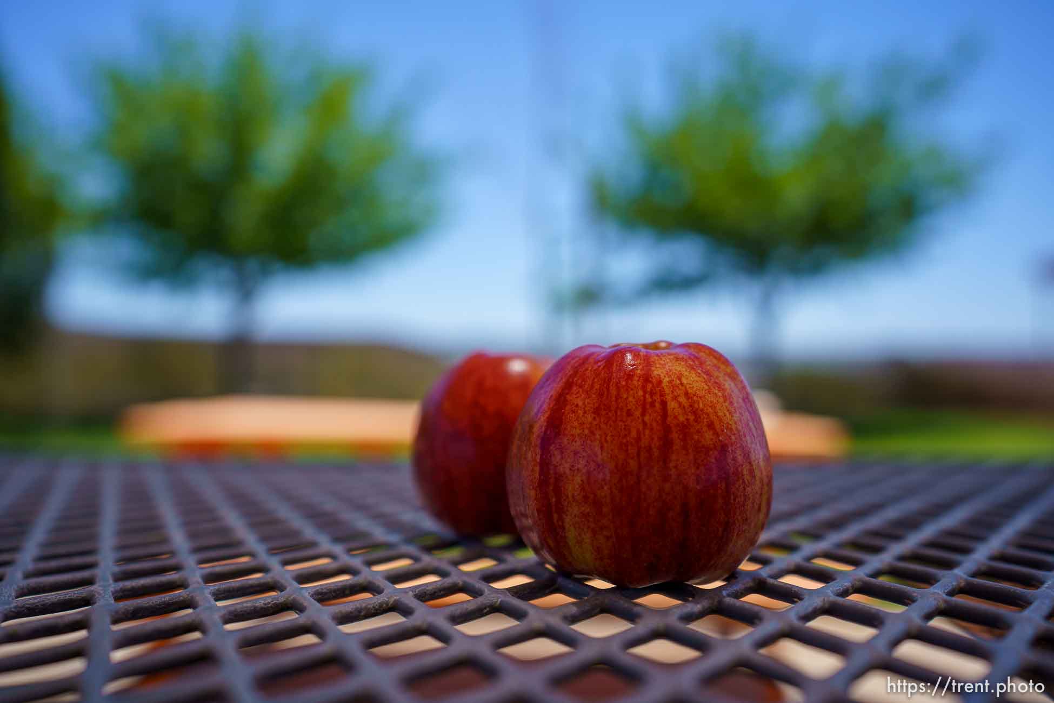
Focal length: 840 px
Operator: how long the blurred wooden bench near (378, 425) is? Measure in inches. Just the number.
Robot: 78.5
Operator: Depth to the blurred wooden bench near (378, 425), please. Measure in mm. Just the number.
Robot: 2282
